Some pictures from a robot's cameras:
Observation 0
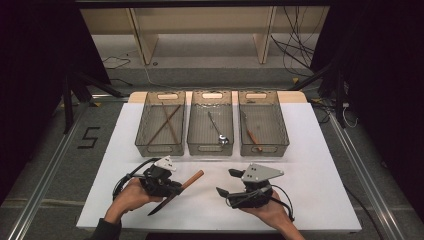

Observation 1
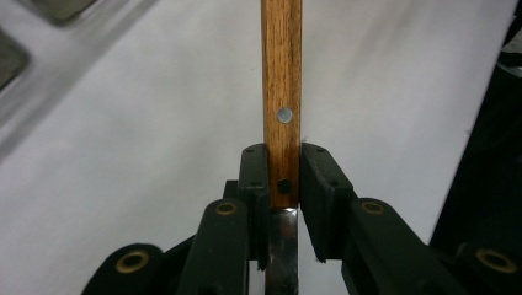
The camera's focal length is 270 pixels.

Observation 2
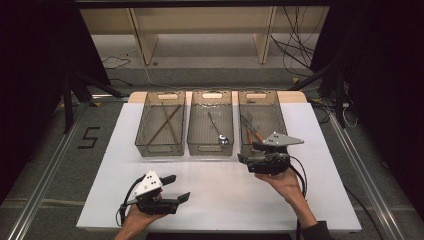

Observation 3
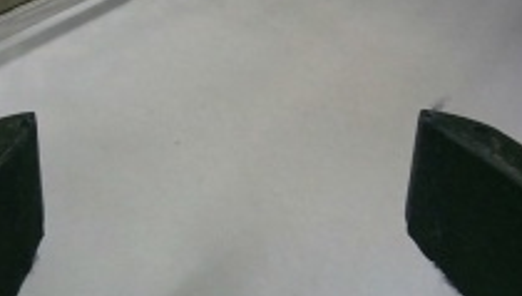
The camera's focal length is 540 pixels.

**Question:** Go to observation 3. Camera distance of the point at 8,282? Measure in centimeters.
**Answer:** 7.9

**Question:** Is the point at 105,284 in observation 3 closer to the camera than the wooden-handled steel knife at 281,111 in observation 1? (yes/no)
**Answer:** no

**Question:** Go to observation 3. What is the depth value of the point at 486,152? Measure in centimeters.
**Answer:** 8.7

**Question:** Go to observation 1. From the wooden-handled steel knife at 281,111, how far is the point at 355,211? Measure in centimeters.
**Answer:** 3.8

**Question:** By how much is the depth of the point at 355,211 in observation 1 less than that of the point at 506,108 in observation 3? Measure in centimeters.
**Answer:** 18.3

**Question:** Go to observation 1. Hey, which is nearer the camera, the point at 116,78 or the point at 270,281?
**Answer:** point at 270,281

